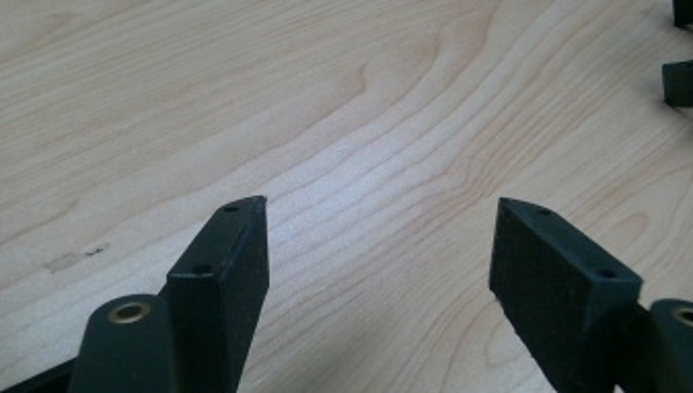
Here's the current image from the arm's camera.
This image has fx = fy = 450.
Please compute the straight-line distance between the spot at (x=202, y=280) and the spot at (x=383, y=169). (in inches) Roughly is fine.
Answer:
5
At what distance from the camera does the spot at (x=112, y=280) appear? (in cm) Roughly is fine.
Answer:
14
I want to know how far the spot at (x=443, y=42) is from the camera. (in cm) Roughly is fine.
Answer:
23
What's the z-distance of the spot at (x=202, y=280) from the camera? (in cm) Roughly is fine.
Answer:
7
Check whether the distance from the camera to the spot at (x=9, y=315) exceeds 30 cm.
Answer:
No
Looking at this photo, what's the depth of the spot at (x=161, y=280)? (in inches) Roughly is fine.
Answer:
6
